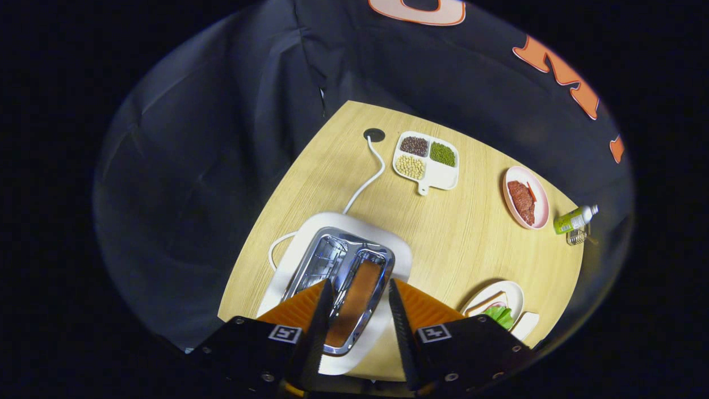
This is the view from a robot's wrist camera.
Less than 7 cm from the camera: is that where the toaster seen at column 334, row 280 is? No.
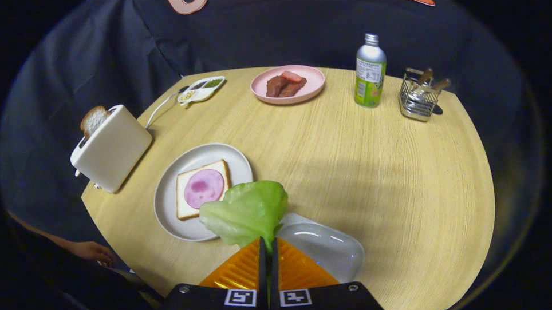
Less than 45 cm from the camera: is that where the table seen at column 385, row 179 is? Yes.
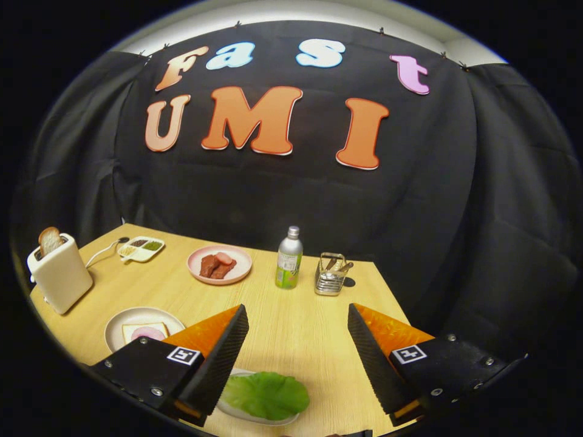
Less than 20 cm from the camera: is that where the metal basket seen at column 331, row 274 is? No.
